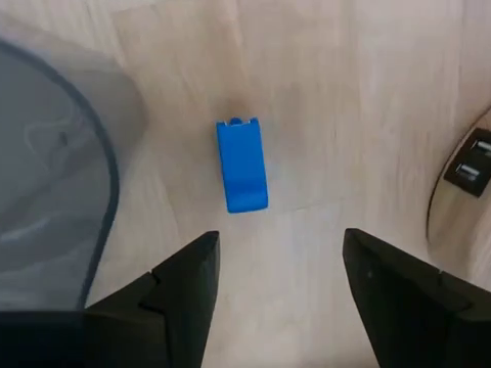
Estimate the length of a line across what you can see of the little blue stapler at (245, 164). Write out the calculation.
True size ≈ 1.7 cm
Opposite edges: (221, 167), (263, 162)
Size in pixels = √((263 − 221)² + (167 − 162)²) = 42 px
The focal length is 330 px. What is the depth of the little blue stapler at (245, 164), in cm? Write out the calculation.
Depth = focal length × true size ÷ size in pixels = 330 × 1.7 ÷ 42 = 13.4 cm
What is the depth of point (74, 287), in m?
0.165
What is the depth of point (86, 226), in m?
0.154
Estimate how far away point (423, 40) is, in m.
0.141
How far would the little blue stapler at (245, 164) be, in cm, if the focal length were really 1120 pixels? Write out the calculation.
Depth = focal length × true size ÷ size in pixels = 1120 × 1.7 ÷ 42 = 45.3 cm
